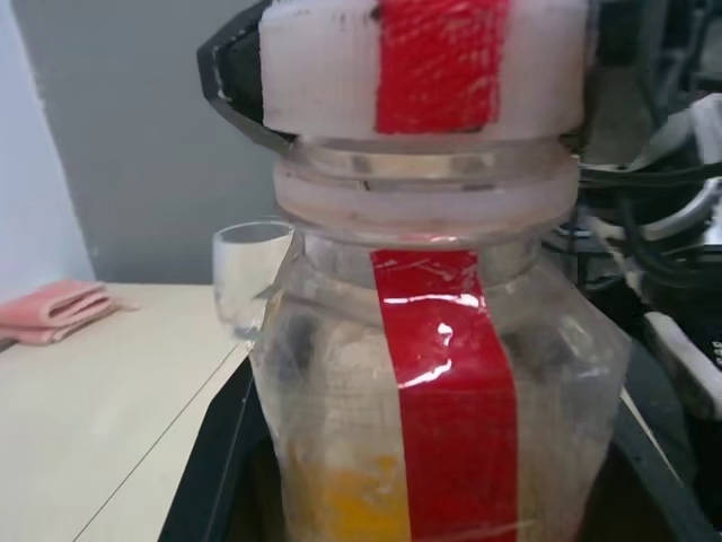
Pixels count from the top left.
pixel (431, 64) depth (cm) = 6
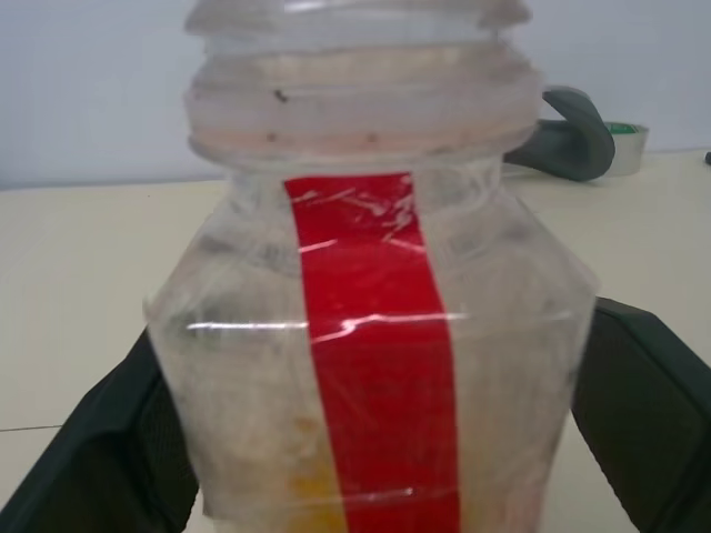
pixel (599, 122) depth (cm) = 40
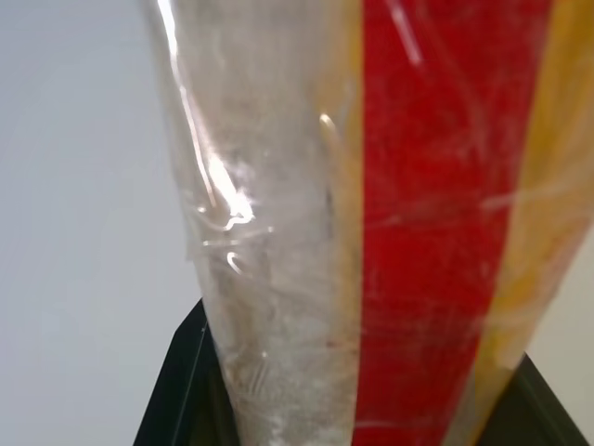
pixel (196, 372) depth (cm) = 6
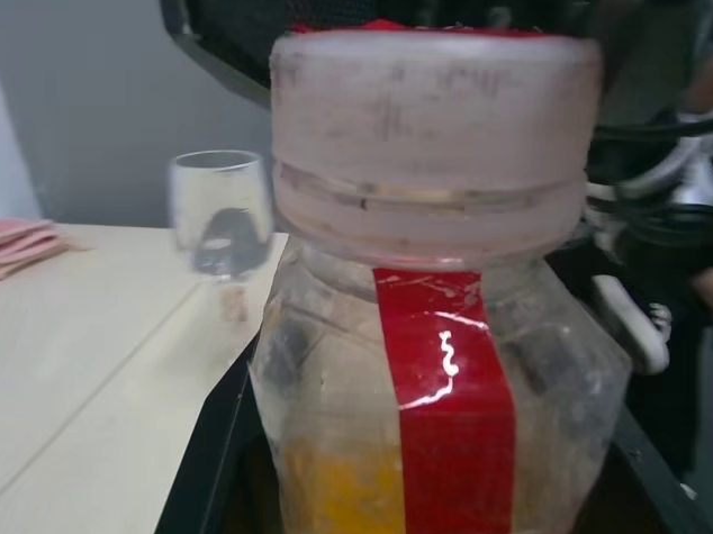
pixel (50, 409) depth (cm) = 31
